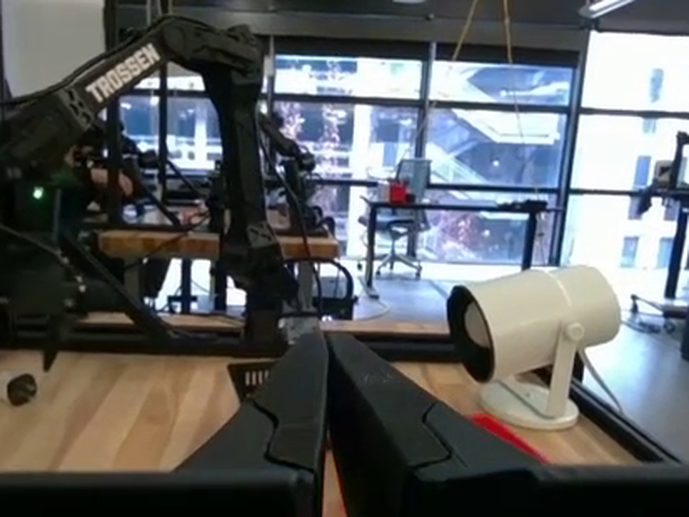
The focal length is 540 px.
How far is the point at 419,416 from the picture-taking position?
0.071 metres

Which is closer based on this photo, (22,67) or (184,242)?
(184,242)

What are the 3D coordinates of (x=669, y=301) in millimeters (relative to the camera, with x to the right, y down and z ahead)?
(2099, 280, 3761)

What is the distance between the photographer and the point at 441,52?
13.837 ft

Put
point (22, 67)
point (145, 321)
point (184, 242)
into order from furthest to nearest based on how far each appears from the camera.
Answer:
point (22, 67) → point (184, 242) → point (145, 321)

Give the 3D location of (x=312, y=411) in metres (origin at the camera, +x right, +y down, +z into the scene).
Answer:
(-0.004, 0.020, 0.072)

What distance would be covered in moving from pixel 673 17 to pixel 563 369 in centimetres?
473.7

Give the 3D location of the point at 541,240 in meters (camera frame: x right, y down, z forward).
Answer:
(1.566, -0.138, 4.571)

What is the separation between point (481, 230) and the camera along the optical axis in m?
4.442

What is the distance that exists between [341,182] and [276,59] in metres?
1.053

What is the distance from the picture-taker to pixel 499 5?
163.55 inches

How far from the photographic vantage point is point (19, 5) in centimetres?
329.1

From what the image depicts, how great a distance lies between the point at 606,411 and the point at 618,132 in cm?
439.5

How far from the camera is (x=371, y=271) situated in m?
4.206

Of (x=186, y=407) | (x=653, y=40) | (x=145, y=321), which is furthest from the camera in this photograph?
(x=653, y=40)

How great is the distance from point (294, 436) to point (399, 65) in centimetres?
440.4

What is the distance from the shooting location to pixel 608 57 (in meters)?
4.350

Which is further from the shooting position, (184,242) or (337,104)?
(337,104)

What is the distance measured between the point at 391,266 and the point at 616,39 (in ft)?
7.830

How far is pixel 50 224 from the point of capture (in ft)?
1.676

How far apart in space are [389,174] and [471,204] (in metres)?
0.673

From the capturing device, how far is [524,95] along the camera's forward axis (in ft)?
14.310

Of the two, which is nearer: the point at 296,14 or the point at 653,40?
the point at 296,14
